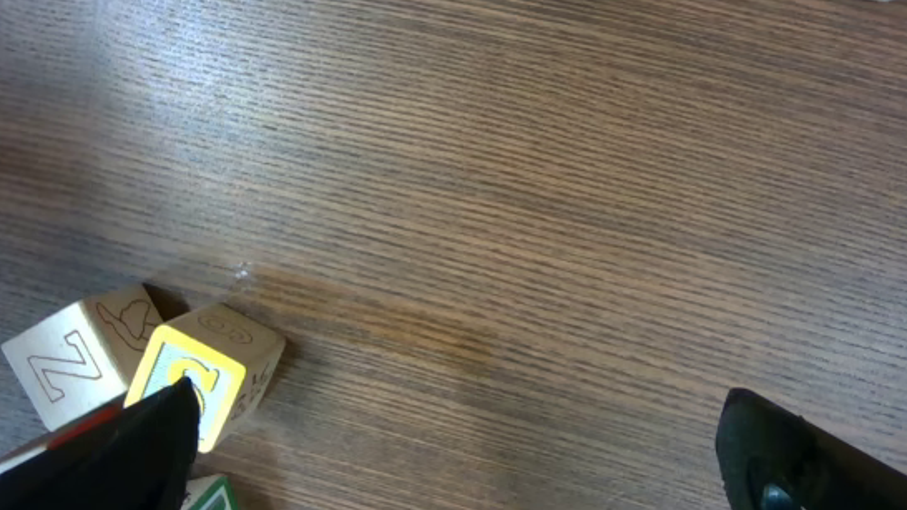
Stitching this image onto the right end of a panorama, would the yellow cube seen at (205, 376) sit nearer the stitch line than the far edge?
yes

Which side edge of the frame is the yellow cube seen at (205, 376) farthest from: left or right?
right

